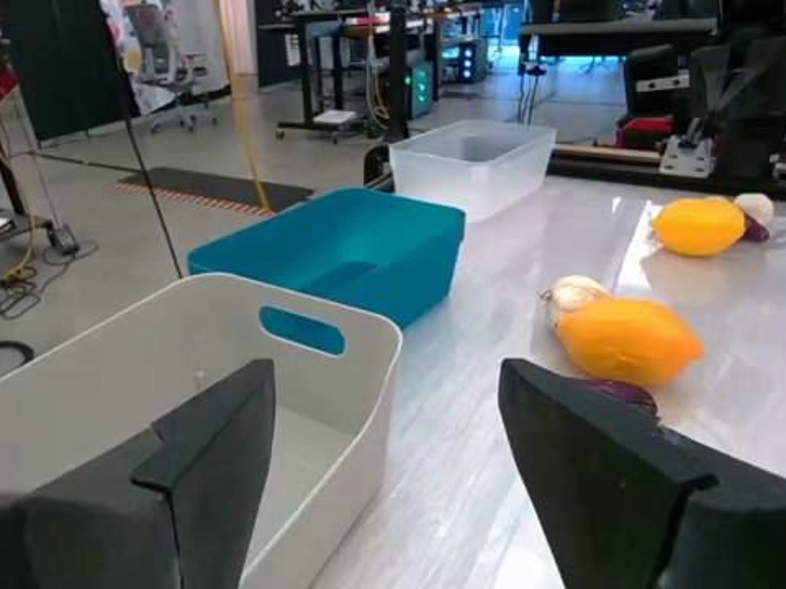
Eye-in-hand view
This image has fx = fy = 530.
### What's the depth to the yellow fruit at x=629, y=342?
Close to 30.3cm.

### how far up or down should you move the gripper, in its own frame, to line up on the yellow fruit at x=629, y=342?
You'd move 7.1cm down.

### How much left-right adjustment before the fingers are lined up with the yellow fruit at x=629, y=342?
15.5cm right or so.

